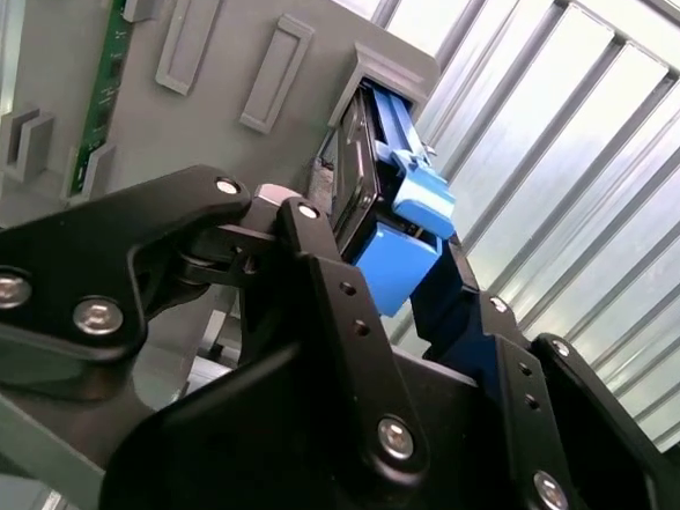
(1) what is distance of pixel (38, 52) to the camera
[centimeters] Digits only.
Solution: 24.3
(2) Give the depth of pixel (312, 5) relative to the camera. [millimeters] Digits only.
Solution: 227
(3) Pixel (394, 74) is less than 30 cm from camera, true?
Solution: Yes
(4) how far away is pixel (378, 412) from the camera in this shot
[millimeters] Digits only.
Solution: 67
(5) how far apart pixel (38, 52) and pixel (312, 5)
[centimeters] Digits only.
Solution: 15.0
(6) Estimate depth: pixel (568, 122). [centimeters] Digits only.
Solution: 26.4
